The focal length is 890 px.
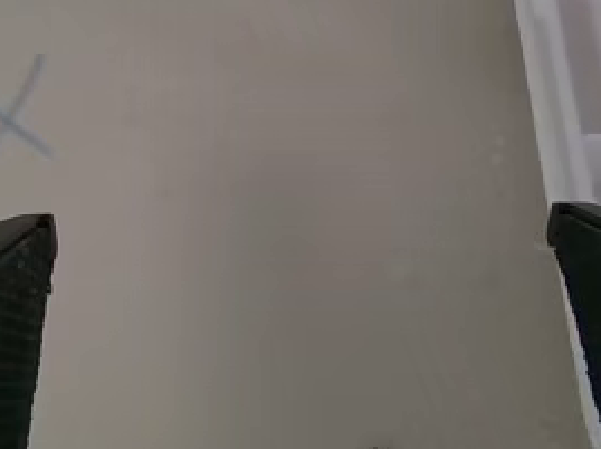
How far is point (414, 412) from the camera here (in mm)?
161

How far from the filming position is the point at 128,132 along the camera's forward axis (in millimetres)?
191

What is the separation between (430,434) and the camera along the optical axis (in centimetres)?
15.9

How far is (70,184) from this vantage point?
0.611 feet

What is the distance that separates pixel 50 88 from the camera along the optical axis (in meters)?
0.20
